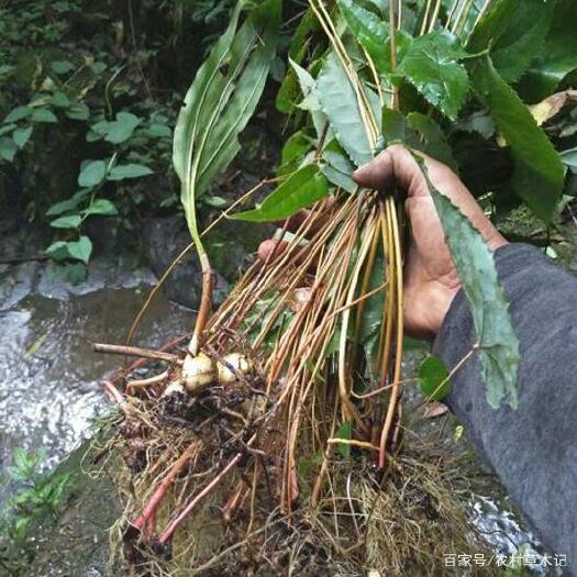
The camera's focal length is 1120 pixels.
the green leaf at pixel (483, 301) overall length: 0.181 m
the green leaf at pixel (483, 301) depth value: 0.783 m
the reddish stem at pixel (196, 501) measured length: 0.090 m
